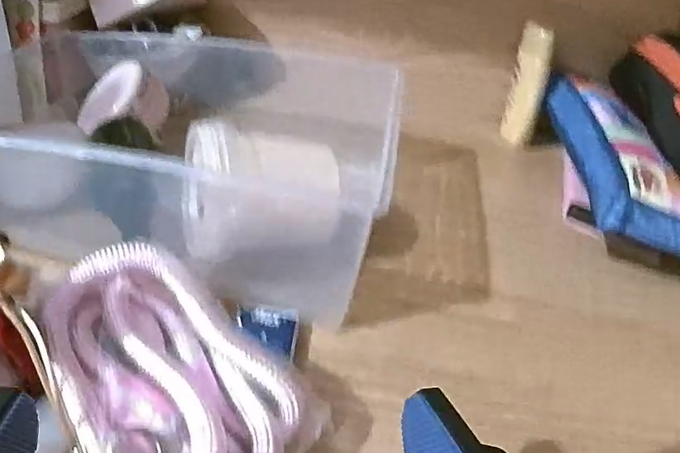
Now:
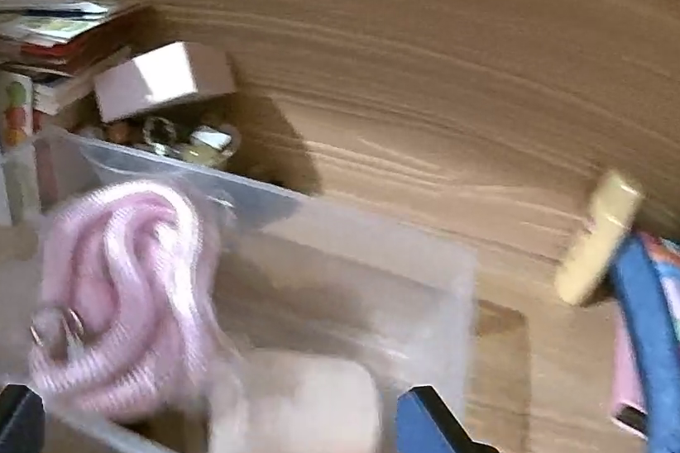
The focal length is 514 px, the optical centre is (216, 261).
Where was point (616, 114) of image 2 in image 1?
out of view
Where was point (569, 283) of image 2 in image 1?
[510, 128]
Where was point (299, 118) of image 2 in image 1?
[259, 17]
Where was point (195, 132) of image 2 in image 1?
[173, 28]
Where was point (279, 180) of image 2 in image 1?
hidden
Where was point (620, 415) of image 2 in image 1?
[570, 214]
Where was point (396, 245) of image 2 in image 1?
[340, 74]
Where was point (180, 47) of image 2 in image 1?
out of view
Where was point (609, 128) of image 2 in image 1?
out of view
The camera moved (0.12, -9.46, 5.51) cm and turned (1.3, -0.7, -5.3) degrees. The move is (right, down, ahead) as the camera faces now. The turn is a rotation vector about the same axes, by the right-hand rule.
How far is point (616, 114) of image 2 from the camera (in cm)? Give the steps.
Match in image 1: out of view, so can't triangulate
Depth by eye: about 25.8 cm
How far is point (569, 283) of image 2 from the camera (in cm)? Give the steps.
Match in image 1: (510, 128)
Lens distortion: too large to triangulate
Depth by eye: about 30.0 cm
